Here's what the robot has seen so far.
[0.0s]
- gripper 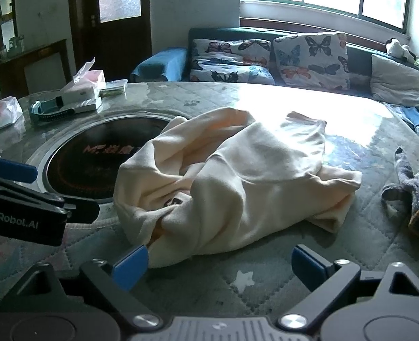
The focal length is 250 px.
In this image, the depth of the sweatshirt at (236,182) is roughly 0.22 metres.
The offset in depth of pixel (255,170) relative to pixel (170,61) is -1.24 metres.
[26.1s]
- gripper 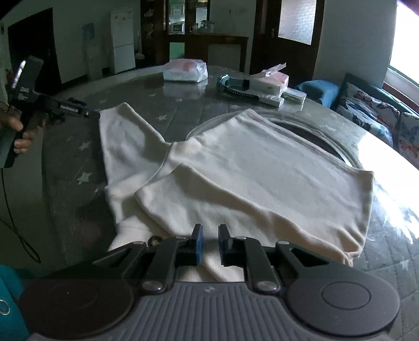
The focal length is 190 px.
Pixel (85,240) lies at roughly 0.17 metres from the camera.
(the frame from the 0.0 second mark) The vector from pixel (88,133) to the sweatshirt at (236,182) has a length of 0.33 metres.
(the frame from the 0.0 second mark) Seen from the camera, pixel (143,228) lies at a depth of 0.19 metres.
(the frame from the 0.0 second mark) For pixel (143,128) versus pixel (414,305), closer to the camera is pixel (414,305).
